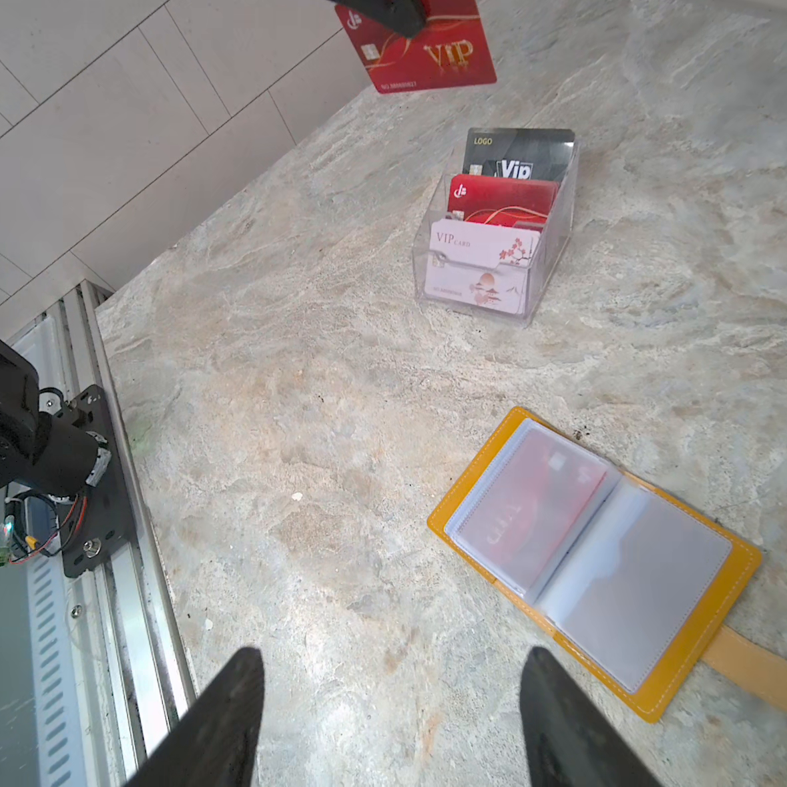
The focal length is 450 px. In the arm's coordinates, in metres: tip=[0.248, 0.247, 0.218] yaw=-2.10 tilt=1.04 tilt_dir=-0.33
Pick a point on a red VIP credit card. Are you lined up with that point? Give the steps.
Red VIP credit card: at (442, 59)
Going straight down, the gripper lands at: (492, 695)
Gap right in the image ≈ 0.031 m (measured parallel to the ground, though from here the point appears left of the landing spot)
Gap up in the image ≈ 0.282 m
Image right, in the arm's axes = (cos(yaw), sin(yaw)) = (cos(-2.10), sin(-2.10)) = (-0.505, -0.863)
Image up, in the arm's axes = (-sin(yaw), cos(yaw)) = (0.863, -0.505)
Move = gap right * image right + gap up * image up = 0.031 * (-0.505, -0.863) + 0.282 * (0.863, -0.505) = (0.228, -0.169) m
Target = tip + move = (0.248, 0.247) + (0.228, -0.169) = (0.476, 0.078) m
Distance to move = sqrt(0.228^2 + (-0.169)^2) = 0.284 m
Lined up (within 0.02 m)? 0.284 >= 0.02, so no
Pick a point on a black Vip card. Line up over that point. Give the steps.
Black Vip card: at (527, 154)
Going straight down, the gripper lands at: (492, 695)
Gap right in the image ≈ 0.080 m
Gap up in the image ≈ 0.340 m
Image right, in the arm's axes = (cos(yaw), sin(yaw)) = (cos(-2.10), sin(-2.10)) = (-0.505, -0.863)
Image up, in the arm's axes = (-sin(yaw), cos(yaw)) = (0.863, -0.505)
Move = gap right * image right + gap up * image up = 0.080 * (-0.505, -0.863) + 0.340 * (0.863, -0.505) = (0.253, -0.241) m
Target = tip + move = (0.248, 0.247) + (0.253, -0.241) = (0.501, 0.006) m
Distance to move = sqrt(0.253^2 + (-0.241)^2) = 0.349 m
Lined up before moving (within 0.02 m)? 0.349 >= 0.02, so no
